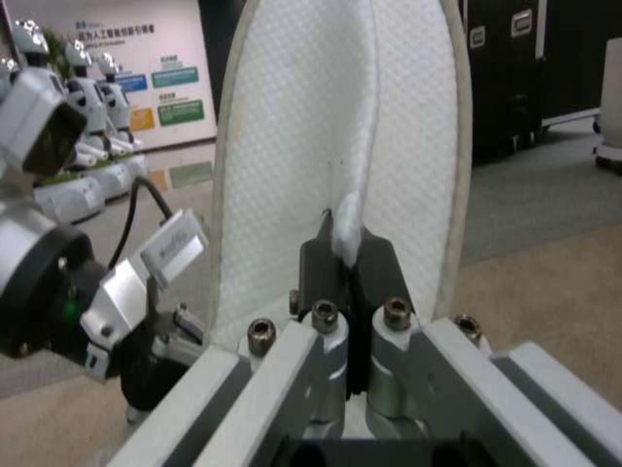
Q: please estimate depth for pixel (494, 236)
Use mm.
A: 1176 millimetres.
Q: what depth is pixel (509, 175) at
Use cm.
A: 180.4 centimetres.
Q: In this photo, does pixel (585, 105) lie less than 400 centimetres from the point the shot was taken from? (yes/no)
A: Yes.
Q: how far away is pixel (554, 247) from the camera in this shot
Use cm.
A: 105.1 centimetres.
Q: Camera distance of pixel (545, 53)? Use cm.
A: 210.7 centimetres.
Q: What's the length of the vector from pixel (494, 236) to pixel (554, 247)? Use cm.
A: 18.2 centimetres.
